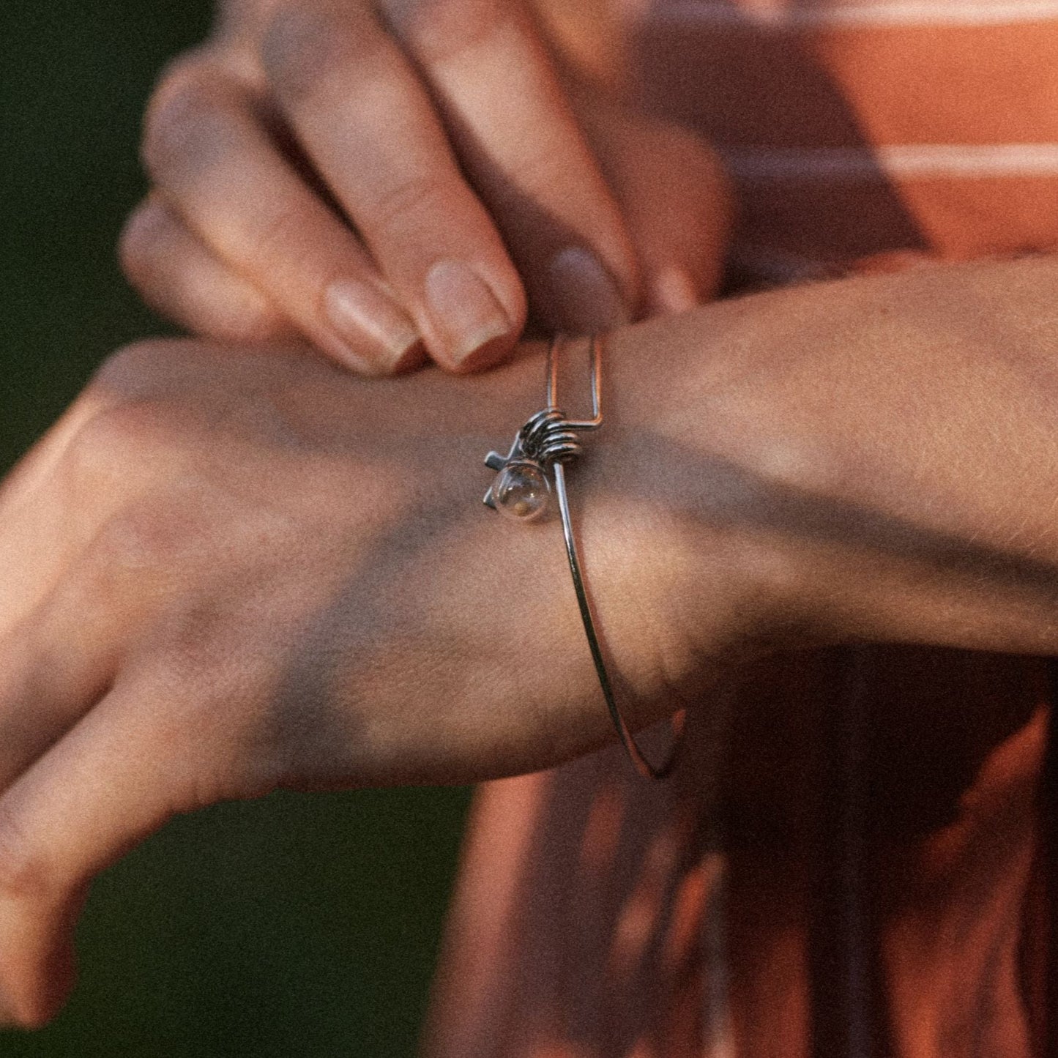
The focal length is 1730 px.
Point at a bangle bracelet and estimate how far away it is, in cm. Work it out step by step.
Position in the image: (532, 501)
Edge pixels: (551, 342), (640, 774)
Apparent size = sqrt((640 - 551)**2 + (774 - 342)**2) = 441 px
Physical size ~ 6.0 cm
Distance from the camera = focal length * physical size / apparent size = 1730 * 6.0 / 441 = 23.5 cm
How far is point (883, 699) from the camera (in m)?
0.271
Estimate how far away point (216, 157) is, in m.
0.280
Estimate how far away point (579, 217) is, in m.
0.274
